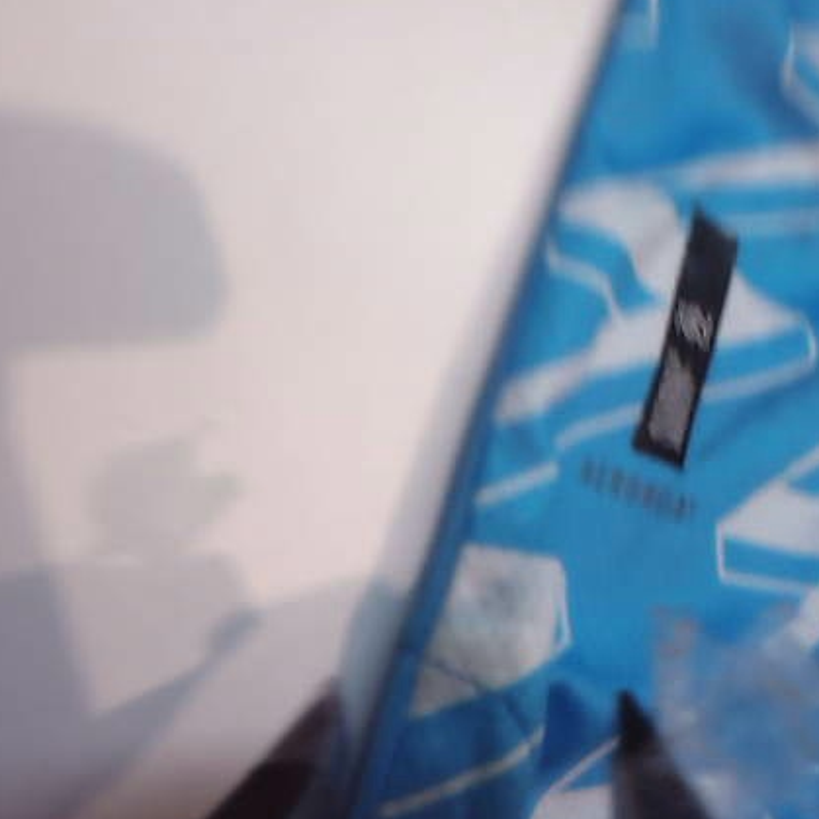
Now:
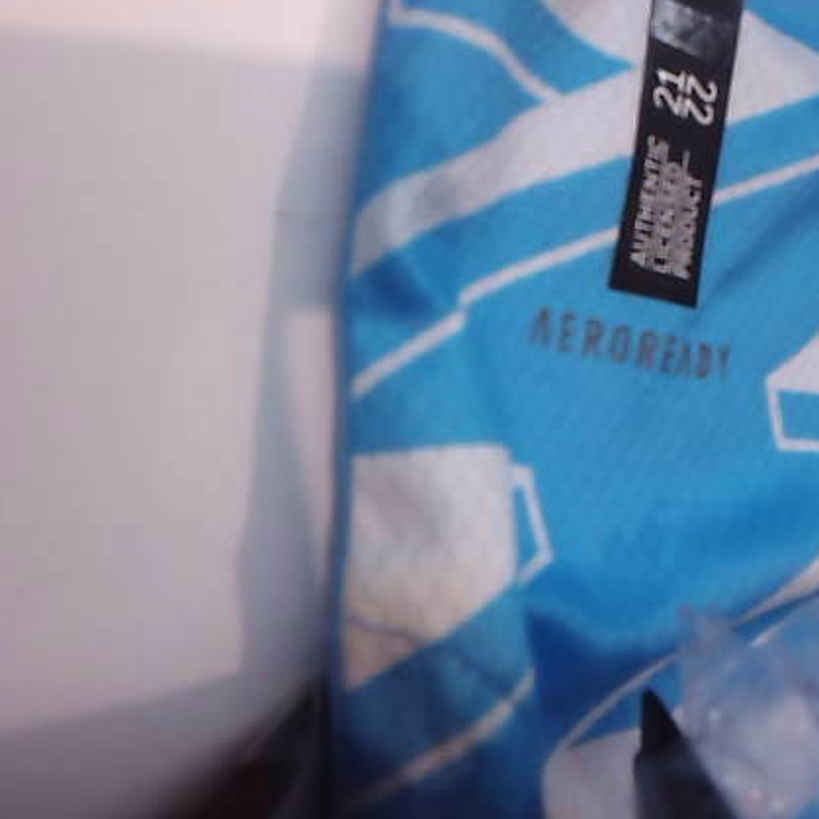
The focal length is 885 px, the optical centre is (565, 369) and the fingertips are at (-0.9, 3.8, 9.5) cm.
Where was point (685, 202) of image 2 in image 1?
[684, 397]
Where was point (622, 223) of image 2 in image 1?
[645, 407]
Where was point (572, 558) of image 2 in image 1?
[584, 644]
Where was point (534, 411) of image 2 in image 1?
[574, 531]
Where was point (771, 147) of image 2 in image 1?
[740, 366]
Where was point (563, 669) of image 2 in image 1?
[561, 732]
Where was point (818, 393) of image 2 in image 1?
[747, 542]
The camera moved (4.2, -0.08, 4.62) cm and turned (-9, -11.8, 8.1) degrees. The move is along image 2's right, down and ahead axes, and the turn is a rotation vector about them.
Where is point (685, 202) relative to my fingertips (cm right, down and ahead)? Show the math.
Same point in image 1: (684, 397)
Lens distortion: small
Without the rotation = (684, 397) rotated by (9, 11.8, -8.1) degrees = (872, 224)
Disparity in x = 872 − 685 = 187 px
Pixels from centre = 872 − 565 = 307 px
Depth = (focal length × move right − pixels from centre × move ahead) / disparity = (885 × 4.2 − 307 × 4.62) / 187 = (3717 − 1418.34) / 187 = 2298.66 / 187 = 12.3 cm
Right of the camera = (x − centre x) × depth / focal length = (685 − 565) × 12.3 / 885 = 1.7 cm
Down from the camera = (y − centre y) × depth / focal length = (202 − 369) × 12.3 / 885 = -2.3 cm
From the fingertips = (right, down, depth) − fingertips = (1.7, -2.3, 12.3) − (-0.9, 3.8, 9.5) = (2.6, -6.1, 2.8) cm
If I closed now, would that point be between the fingertips? no
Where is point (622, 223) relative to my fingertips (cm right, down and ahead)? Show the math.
Same point in image 1: (645, 407)
Lens distortion: small
Without the rotation = (645, 407) rotated by (9, 11.8, -8.1) degrees = (831, 241)
Disparity in x = 831 − 622 = 209 px
Pixels from centre = 831 − 565 = 266 px
Depth = (focal length × move right − pixels from centre × move ahead) / disparity = (885 × 4.2 − 266 × 4.62) / 209 = (3717 − 1228.92) / 209 = 2488.08 / 209 = 11.9 cm
Right of the camera = (x − centre x) × depth / focal length = (622 − 565) × 11.9 / 885 = 0.8 cm
Down from the camera = (y − centre y) × depth / focal length = (223 − 369) × 11.9 / 885 = -2.0 cm
From the fingertips = (right, down, depth) − fingertips = (0.8, -2.0, 11.9) − (-0.9, 3.8, 9.5) = (1.7, -5.8, 2.4) cm
If I closed now, would that point be between the fingertips? no
